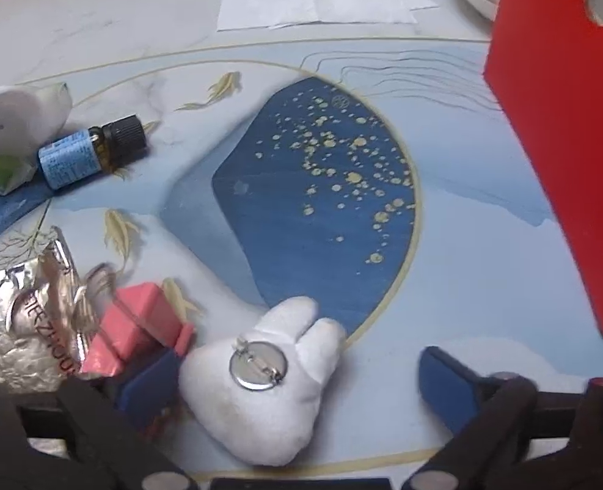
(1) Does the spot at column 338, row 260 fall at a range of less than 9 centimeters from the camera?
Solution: No.
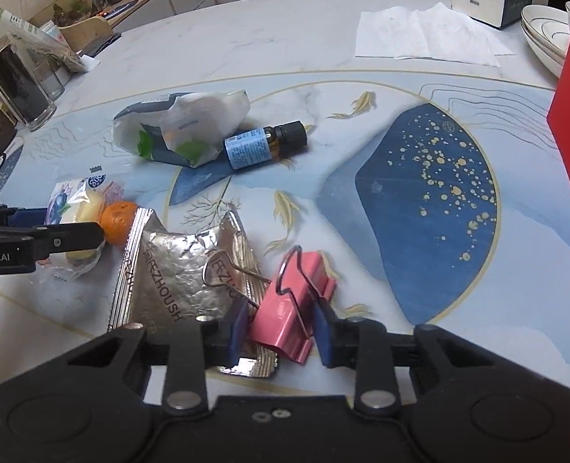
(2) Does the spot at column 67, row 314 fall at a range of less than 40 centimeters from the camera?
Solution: Yes.
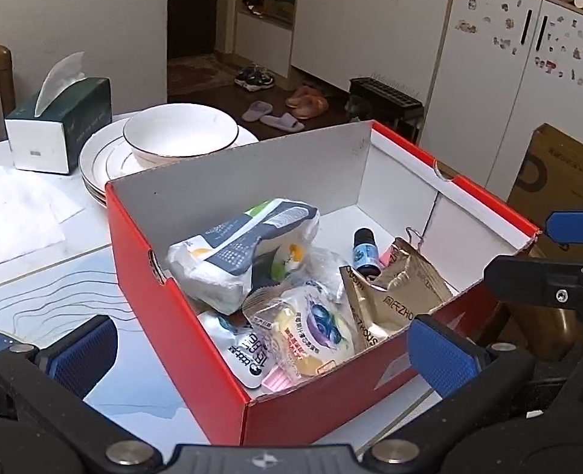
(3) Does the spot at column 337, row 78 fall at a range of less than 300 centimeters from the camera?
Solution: Yes.
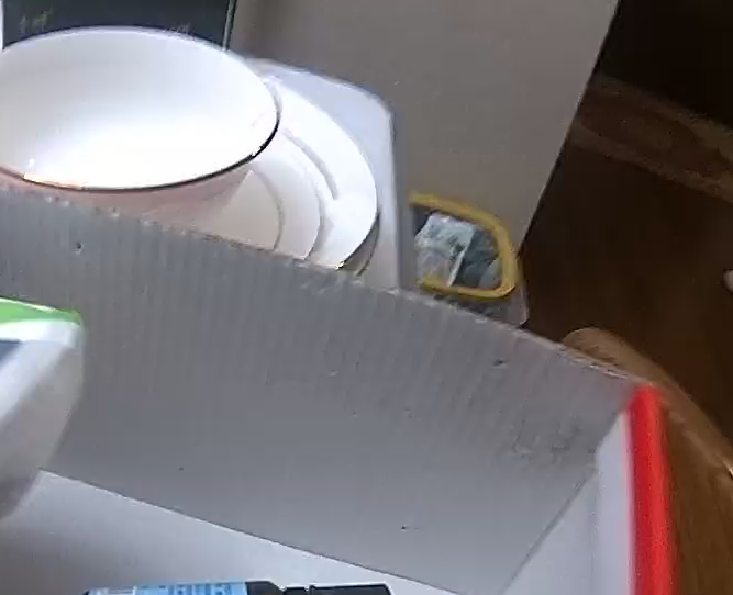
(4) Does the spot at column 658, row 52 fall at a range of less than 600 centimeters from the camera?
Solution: Yes.
